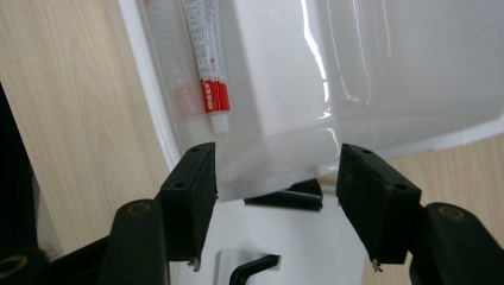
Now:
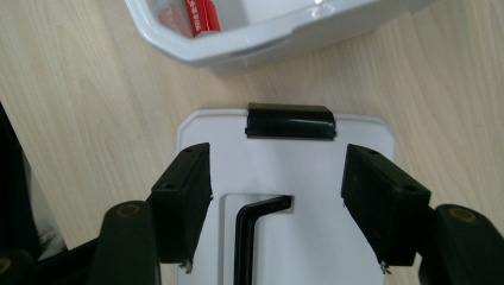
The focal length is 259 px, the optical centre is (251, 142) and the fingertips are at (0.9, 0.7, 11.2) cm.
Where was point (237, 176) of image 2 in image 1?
[233, 236]
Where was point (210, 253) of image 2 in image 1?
out of view
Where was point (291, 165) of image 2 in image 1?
[281, 230]
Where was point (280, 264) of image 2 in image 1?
out of view
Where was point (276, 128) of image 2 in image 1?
[270, 199]
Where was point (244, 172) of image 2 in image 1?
[239, 234]
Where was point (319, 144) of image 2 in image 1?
[307, 213]
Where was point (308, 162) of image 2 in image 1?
[297, 226]
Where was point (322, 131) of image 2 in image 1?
[310, 203]
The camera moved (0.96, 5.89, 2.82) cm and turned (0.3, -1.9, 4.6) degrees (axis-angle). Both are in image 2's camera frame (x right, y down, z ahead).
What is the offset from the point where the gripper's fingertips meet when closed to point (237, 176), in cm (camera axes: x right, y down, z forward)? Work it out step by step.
Same point in image 1: (233, 236)
Lens distortion: small
With the camera's turn undone = (233, 236) rotated by (-0.3, 1.9, -4.6) degrees = (249, 238)
Parallax in y = 238 - 176 = 62 px
Pixels from centre = 238 - 142 = 96 px
Depth = (focal length * move down - pixels from centre * move ahead) / parallax = (259 * 5.89 - 96 * 2.82) / 62 = (1525.51 - 270.72) / 62 = 1254.79 / 62 = 20.2 cm
Right of the camera = (x - centre x) * depth / focal length = (237 - 251) * 20.2 / 259 = -1.1 cm
Down from the camera = (y - centre y) * depth / focal length = (176 - 142) * 20.2 / 259 = 2.7 cm
From the fingertips = (right, down, depth) - fingertips = (-1.1, 2.7, 20.2) - (0.9, 0.7, 11.2) = (-2.0, 2.0, 9.0) cm
If I closed now, would that point be between the fingertips? no
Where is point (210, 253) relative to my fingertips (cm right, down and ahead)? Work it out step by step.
Same point in image 1: out of view, so can't triangulate
Estimated depth ≈ 20.9 cm
Right of the camera = (x - centre x) * depth / focal length = (210 - 251) * 20.9 / 259 = -3.3 cm
Down from the camera = (y - centre y) * depth / focal length = (253 - 142) * 20.9 / 259 = 9.0 cm
From the fingertips = (right, down, depth) - fingertips = (-3.3, 9.0, 20.9) - (0.9, 0.7, 11.2) = (-4.2, 8.3, 9.7) cm
If I closed now, would that point be between the fingertips? no
